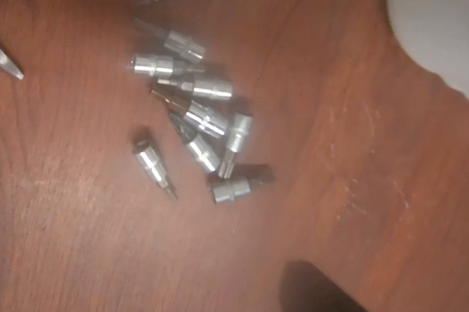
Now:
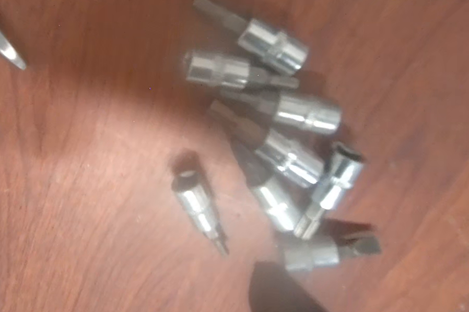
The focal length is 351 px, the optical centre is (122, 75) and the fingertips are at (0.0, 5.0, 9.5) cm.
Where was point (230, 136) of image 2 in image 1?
[168, 111]
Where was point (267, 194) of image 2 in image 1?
[194, 147]
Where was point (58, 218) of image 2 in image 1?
[51, 192]
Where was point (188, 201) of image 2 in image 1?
[143, 159]
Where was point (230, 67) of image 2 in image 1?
[161, 62]
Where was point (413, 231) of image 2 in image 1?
[296, 165]
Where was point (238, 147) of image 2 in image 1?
[173, 117]
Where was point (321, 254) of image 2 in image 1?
[238, 187]
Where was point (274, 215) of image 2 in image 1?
[202, 161]
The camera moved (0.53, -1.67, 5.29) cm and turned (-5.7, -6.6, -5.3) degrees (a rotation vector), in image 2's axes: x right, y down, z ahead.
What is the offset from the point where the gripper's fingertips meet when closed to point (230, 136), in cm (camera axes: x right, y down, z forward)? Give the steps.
Match in image 1: (168, 111)
Lens distortion: small
With the camera's turn undone = (168, 111) rotated by (5.7, 6.6, 5.3) degrees = (208, 82)
Shift in y = 82 - 136 = -54 px
Pixels from centre = 82 - 75 = 7 px
Depth = (focal length · move down - pixels from centre · move ahead) / shift = (351 · (-1.67) - 7 · 5.29) / (-54) = (-586.17 - 37.03) / (-54) = -623.2 / (-54) = 11.5 cm
Right of the camera = (x - centre x) · depth / focal length = (230 - 122) · 11.5 / 351 = 3.5 cm
Down from the camera = (y - centre y) · depth / focal length = (136 - 75) · 11.5 / 351 = 2.0 cm
Offset = (right, down, depth) - fingertips = (3.5, 2.0, 11.5) - (0.0, 5.0, 9.5) = (3.5, -3.0, 2.0) cm
Between the fingers? no
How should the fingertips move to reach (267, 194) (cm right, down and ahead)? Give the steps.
Match in image 1: (194, 147)
Lens distortion: small
With the camera's turn undone = (194, 147) rotated by (5.7, 6.6, 5.3) degrees = (230, 121)
Shift in y = 121 - 194 = -73 px
Pixels from centre = 121 - 75 = 46 px
Depth = (focal length · move down - pixels from centre · move ahead) / shift = (351 · (-1.67) - 46 · 5.29) / (-73) = (-586.17 - 243.34) / (-73) = -829.51 / (-73) = 11.4 cm
Right of the camera ≈ 4.7 cm
Down from the camera ≈ 3.6 cm
Offset = (right, down, depth) - fingertips = (4.7, 3.6, 11.4) - (0.0, 5.0, 9.5) = (4.7, -1.4, 1.9) cm
Between the fingers? no
